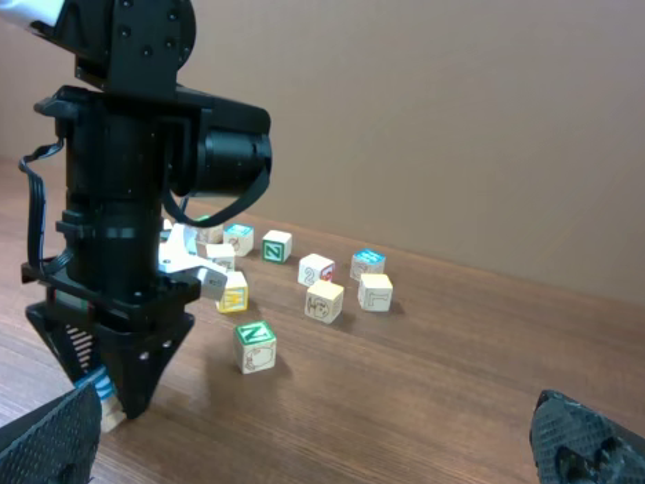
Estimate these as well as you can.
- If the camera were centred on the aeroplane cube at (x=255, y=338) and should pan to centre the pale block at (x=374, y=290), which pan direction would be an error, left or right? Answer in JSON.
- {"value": "left"}
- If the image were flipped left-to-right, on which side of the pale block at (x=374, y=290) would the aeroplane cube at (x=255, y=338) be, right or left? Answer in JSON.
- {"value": "right"}
